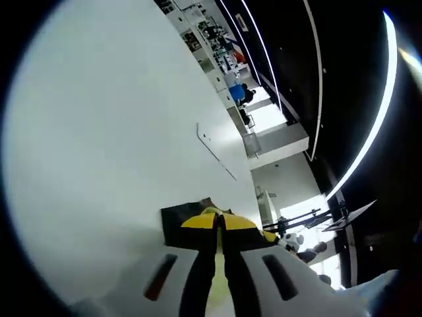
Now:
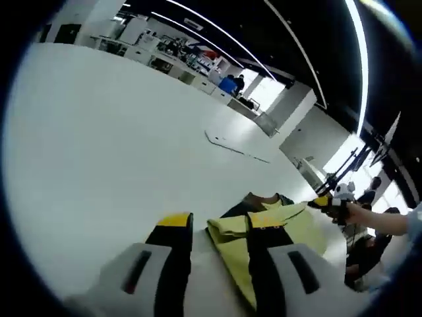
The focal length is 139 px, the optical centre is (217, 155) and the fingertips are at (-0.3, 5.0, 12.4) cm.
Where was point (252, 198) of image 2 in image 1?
[210, 204]
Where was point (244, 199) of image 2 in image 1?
[202, 202]
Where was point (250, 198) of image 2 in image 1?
[207, 202]
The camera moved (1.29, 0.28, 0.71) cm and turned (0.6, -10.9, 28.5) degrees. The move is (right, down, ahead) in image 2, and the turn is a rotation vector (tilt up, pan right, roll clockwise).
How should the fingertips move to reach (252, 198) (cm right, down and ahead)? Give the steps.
In image 1: (210, 204)
Lens distortion: small
Corrected for the turn = (210, 204) rotated by (-0.6, 10.9, -28.5) degrees = (261, 198)
Disparity in x = 261 - 252 = 9 px, too small to triangulate
Estimated depth: about 24.2 cm
Right of the camera: about 6.5 cm
Down from the camera: about 7.9 cm
From the fingertips = (right, down, depth) - fingertips = (6.5, 7.9, 24.2) - (-0.3, 5.0, 12.4) = (6.8, 2.9, 11.8) cm
Would the fingertips close on that exact spot? no
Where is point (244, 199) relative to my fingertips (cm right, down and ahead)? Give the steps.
In image 1: (202, 202)
Lens distortion: small
Corrected for the turn = (202, 202) rotated by (-0.6, 10.9, -28.5) degrees = (253, 199)
Disparity in x = 253 - 244 = 9 px, too small to triangulate
Estimated depth: about 22.6 cm
Right of the camera: about 4.7 cm
Down from the camera: about 7.6 cm
From the fingertips = (right, down, depth) - fingertips = (4.7, 7.6, 22.6) - (-0.3, 5.0, 12.4) = (5.0, 2.6, 10.2) cm
Would the fingertips close on that exact spot? no
